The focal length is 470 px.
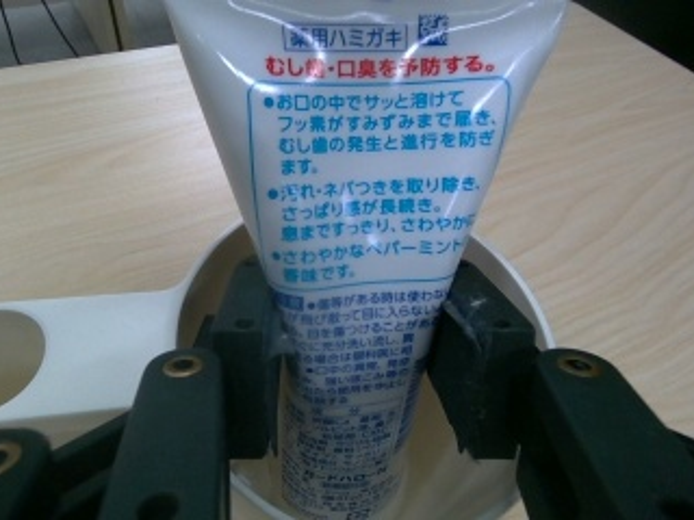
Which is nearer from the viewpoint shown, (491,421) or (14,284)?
(491,421)

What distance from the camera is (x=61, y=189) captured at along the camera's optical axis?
22.4cm

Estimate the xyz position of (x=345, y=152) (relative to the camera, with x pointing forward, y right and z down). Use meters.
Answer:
(0.066, 0.000, -0.015)

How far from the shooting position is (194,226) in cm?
22.4

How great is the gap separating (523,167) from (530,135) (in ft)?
0.119

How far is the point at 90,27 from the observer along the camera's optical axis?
50.11 inches

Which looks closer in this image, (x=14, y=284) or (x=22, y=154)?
(x=14, y=284)

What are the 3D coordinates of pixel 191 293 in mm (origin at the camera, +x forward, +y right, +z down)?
(77, -26, 6)

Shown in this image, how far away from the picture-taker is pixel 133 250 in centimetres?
20.9

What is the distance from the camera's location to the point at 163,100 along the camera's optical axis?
27.8 centimetres

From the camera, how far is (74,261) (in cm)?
20.0

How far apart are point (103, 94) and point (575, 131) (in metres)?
0.306

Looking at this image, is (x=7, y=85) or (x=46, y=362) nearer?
(x=46, y=362)

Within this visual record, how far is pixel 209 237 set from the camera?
222mm

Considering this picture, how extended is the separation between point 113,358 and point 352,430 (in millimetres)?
45

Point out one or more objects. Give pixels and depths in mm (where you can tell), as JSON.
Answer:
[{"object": "white cup", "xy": [517, 293]}, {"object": "flat handle", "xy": [63, 358], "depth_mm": 75}, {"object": "white toothpaste tube", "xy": [356, 163]}]

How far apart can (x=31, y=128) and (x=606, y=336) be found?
1.027 feet

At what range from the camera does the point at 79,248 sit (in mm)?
205
